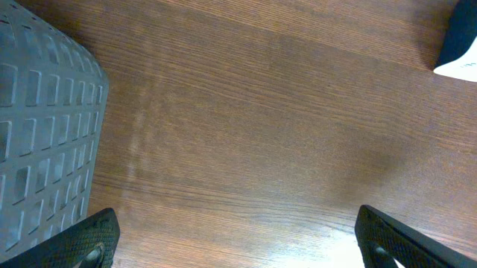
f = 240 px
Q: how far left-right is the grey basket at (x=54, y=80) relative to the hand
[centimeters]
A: left 15.6 cm
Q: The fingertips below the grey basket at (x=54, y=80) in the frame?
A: yes
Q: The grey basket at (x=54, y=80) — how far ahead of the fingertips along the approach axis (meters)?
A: about 0.130 m
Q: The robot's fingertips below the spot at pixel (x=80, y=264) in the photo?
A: no
